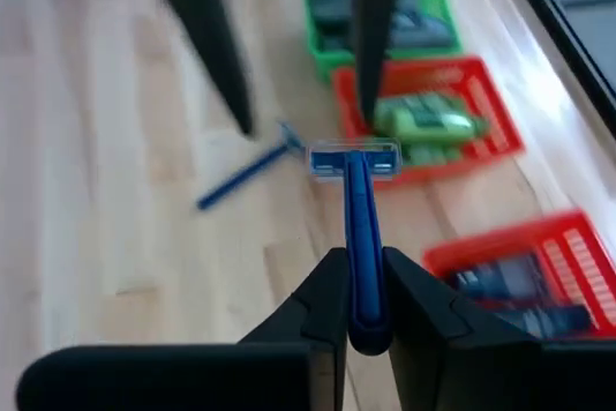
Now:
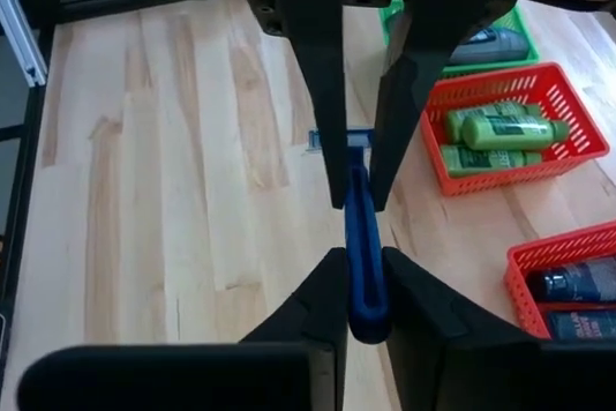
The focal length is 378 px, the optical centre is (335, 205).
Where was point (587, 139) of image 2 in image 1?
[506, 137]
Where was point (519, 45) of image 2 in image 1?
[445, 35]
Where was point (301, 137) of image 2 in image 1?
[213, 122]
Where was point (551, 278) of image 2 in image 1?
[465, 277]
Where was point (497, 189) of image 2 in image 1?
[417, 185]
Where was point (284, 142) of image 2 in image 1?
[193, 126]
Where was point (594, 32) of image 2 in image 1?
[519, 30]
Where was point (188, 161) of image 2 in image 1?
[75, 144]
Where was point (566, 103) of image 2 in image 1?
[488, 99]
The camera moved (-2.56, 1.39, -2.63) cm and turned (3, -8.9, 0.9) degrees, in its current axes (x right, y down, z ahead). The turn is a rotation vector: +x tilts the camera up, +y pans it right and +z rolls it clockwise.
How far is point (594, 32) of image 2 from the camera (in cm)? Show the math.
Match in image 1: (519, 30)
Lens distortion: small
With the camera's turn undone = (519, 30) rotated by (-3, 8.9, -0.9) degrees = (590, 35)
Disparity in x = 590 - 594 = -4 px, too small to triangulate
Depth by eye ≈ 46.8 cm
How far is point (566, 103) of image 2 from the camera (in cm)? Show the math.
Match in image 1: (488, 99)
Lens distortion: small
With the camera's turn undone = (488, 99) rotated by (-3, 8.9, -0.9) degrees = (557, 110)
Disparity in x = 557 - 566 = -9 px, too small to triangulate
Depth by eye ≈ 36.7 cm
